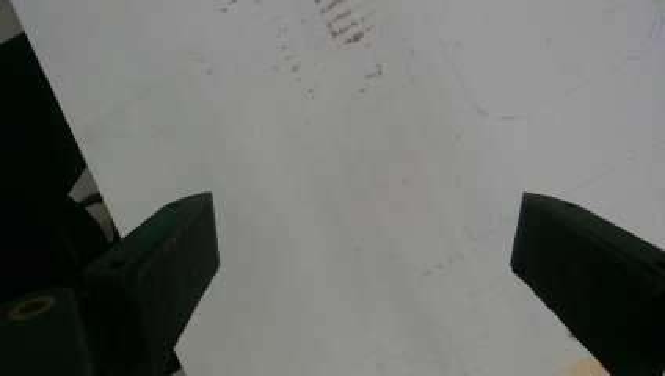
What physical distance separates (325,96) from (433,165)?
0.341ft

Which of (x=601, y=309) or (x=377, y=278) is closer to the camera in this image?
(x=601, y=309)

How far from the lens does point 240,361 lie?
0.884ft

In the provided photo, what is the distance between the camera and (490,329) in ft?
0.892

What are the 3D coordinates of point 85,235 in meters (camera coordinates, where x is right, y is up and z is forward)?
(-0.375, -0.074, 0.515)

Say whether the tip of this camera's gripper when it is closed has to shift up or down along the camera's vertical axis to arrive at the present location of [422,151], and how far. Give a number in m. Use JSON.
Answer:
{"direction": "up", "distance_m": 0.036}

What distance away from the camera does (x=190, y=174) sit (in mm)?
273

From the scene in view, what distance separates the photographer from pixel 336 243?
10.74 inches

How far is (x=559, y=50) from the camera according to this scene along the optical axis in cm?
28.1

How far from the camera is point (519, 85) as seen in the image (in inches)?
10.99

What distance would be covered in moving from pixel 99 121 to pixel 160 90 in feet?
0.183

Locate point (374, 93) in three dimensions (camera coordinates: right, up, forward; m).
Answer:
(0.034, 0.077, 0.277)

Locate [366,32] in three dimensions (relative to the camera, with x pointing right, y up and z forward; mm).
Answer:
(28, 127, 278)

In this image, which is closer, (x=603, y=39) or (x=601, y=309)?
(x=601, y=309)

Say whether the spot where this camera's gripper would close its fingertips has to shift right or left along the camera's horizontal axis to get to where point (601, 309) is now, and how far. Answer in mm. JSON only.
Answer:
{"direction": "right", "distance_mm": 45}

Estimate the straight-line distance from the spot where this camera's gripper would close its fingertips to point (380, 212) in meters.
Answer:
0.165

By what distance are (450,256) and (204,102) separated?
0.234 metres

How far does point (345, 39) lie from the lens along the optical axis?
278mm

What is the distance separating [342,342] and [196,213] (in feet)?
0.734

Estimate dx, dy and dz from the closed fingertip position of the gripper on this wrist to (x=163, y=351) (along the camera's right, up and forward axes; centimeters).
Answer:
(-4.3, -2.7, -4.4)

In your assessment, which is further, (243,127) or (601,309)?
(243,127)

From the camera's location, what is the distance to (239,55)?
0.907 feet

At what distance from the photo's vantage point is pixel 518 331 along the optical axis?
27.2cm

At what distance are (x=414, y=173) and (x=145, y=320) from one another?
0.785 ft

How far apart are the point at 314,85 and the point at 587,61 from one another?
22.7 cm
